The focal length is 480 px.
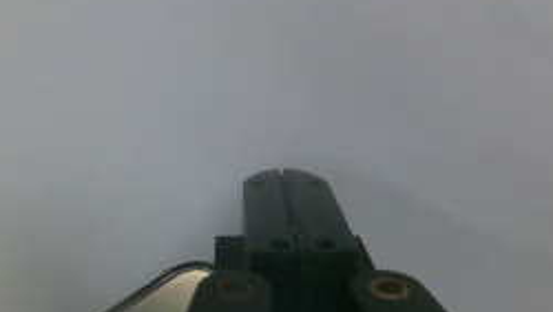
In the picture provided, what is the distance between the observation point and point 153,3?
131 millimetres

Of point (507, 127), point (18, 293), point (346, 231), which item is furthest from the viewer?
point (507, 127)

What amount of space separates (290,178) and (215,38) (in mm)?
48

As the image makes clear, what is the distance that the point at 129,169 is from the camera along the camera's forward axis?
4.51 inches

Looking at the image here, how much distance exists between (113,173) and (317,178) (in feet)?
0.161

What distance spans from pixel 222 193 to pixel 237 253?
32mm

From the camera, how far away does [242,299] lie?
68 millimetres

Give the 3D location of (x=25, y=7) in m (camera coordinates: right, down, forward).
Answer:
(-0.069, -0.041, 0.129)

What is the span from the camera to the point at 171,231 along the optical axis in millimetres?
110

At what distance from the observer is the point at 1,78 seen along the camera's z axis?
0.121m

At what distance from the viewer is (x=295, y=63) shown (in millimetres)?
127

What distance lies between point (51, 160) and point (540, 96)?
0.123 m

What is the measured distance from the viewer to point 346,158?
0.118m

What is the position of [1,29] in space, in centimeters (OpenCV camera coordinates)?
(-7.5, -3.4, 12.6)

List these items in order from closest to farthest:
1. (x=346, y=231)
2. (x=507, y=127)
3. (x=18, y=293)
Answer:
(x=346, y=231), (x=18, y=293), (x=507, y=127)

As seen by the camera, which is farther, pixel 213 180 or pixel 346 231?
pixel 213 180

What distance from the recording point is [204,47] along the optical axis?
0.127 m

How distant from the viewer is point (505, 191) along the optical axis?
0.117 meters

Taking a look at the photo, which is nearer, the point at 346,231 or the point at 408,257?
the point at 346,231

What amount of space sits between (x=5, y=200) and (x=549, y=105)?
0.446 feet

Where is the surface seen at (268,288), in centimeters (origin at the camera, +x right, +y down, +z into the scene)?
(-0.1, 2.0, 7.0)
